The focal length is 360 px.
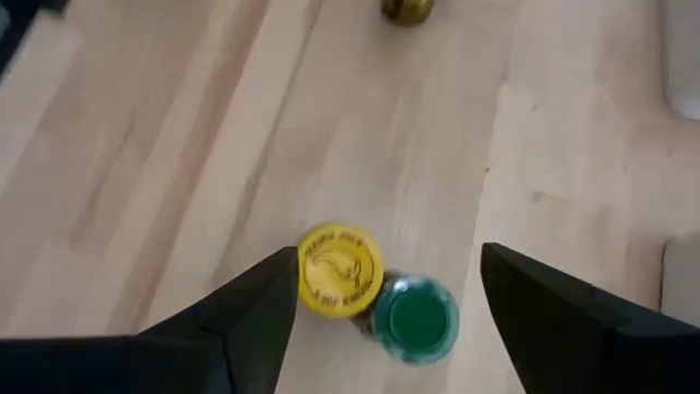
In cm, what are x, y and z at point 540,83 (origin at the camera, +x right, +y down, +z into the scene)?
(18.9, -11.3, 35.1)

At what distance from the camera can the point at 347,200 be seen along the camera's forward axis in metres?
0.30

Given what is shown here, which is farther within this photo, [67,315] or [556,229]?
[556,229]

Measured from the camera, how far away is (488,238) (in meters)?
0.31

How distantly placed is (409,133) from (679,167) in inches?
10.68

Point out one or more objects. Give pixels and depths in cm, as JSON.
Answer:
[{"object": "green-lidded jar", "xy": [415, 318], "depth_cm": 18.2}]

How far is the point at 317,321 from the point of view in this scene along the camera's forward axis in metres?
0.28

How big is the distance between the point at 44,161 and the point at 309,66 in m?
0.23

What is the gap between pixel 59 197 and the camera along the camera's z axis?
27.9 centimetres

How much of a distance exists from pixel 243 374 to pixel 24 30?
1.304 ft

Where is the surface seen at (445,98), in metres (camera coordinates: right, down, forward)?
(0.090, -0.093, 0.335)

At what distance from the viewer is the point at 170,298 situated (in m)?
0.27

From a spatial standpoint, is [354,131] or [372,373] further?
[354,131]

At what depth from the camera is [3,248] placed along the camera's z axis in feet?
0.87

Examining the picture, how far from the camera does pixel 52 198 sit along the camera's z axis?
27.8 cm

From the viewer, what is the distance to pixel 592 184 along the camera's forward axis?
1.084ft

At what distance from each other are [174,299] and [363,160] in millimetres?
188

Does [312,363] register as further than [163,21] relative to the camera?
No
